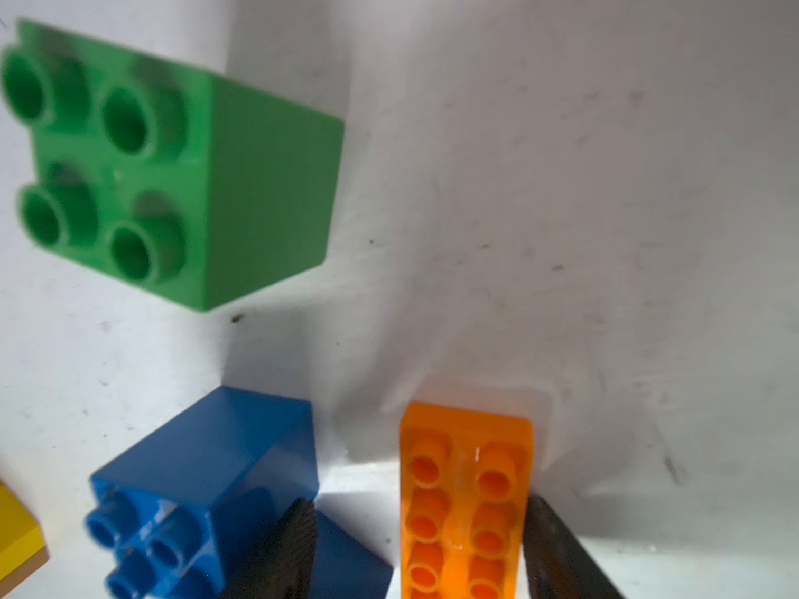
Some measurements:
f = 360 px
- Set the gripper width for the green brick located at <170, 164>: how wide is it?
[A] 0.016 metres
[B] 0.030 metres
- [B]
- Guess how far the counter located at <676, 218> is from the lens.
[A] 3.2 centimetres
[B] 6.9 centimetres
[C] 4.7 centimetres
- [B]
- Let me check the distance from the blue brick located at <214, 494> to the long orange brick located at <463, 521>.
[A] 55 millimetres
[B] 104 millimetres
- [A]
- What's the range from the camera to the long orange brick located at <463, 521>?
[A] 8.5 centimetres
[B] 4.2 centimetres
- [A]
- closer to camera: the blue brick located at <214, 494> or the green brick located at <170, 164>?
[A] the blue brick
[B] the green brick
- [B]
